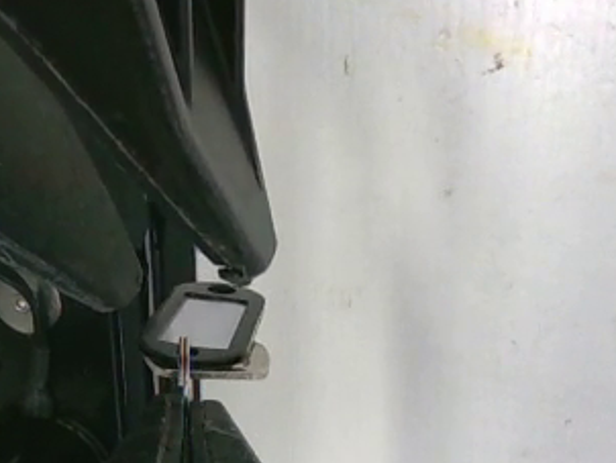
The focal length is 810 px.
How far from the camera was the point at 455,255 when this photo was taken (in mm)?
306

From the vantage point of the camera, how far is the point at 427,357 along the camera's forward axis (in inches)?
12.49

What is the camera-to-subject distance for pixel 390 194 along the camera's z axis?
302 mm

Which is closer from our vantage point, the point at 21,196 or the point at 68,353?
the point at 21,196

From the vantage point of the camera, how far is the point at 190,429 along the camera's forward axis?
4.87 inches

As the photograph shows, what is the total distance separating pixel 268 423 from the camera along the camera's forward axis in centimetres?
33.2

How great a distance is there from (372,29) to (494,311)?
0.112 meters

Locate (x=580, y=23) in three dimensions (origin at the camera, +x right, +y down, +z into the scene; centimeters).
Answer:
(8.7, -6.7, 28.1)

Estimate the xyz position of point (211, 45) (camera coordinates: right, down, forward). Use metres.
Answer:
(-0.014, -0.027, 0.118)

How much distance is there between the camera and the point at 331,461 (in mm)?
334

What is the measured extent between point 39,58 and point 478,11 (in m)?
0.224

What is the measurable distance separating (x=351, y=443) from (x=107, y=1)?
27.9 centimetres

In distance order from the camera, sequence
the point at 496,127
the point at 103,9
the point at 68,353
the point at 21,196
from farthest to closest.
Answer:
the point at 68,353 > the point at 496,127 > the point at 21,196 > the point at 103,9

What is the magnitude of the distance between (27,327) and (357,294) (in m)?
0.134

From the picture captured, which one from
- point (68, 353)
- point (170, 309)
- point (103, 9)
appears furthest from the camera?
point (68, 353)

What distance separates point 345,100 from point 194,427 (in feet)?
0.625

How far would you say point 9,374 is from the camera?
0.323 m

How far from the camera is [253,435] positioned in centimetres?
33.4

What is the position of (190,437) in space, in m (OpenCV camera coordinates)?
(-0.018, 0.032, 0.120)

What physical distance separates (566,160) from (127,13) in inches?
9.41

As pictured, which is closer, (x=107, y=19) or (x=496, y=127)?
(x=107, y=19)

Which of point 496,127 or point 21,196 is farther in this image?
point 496,127

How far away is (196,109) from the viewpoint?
10.5cm
